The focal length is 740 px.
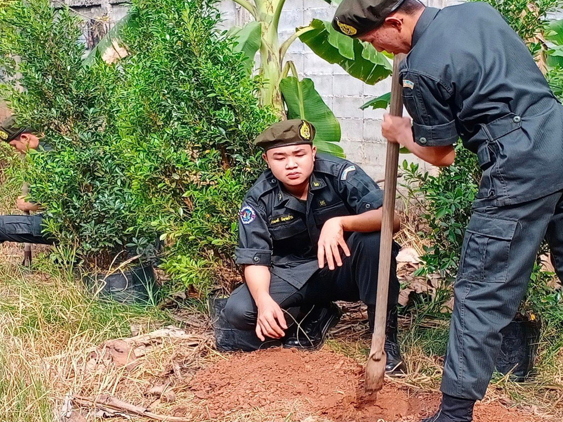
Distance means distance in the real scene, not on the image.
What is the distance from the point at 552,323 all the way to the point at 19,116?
3.80 metres

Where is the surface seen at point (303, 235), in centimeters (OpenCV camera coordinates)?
(13, 14, 430)

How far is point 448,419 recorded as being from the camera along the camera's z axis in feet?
9.70

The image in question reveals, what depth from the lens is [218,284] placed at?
468cm

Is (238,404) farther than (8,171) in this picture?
No

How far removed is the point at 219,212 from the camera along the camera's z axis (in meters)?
4.39

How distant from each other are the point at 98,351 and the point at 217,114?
4.96ft

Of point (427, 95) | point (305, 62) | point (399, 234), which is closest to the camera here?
point (427, 95)

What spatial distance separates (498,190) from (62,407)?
7.37 ft

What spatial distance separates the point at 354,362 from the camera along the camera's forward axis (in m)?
3.97

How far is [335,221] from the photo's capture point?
12.4ft

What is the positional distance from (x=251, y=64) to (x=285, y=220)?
1641 mm

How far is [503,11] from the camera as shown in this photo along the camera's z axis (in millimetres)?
3706

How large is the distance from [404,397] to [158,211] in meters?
1.89

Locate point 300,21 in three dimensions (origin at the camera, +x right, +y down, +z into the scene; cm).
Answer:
(19, -192, 752)

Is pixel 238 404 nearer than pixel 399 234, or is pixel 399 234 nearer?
pixel 238 404

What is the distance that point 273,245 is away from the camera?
4.28 metres

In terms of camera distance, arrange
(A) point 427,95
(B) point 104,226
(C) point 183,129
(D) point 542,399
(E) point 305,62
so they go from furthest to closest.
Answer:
(E) point 305,62 → (B) point 104,226 → (C) point 183,129 → (D) point 542,399 → (A) point 427,95

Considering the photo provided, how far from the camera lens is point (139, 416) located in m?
3.63

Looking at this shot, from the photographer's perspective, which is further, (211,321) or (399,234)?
(399,234)

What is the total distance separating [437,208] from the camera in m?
3.86

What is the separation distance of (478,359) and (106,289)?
2961mm

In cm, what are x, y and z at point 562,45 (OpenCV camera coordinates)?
(167, -98, 441)
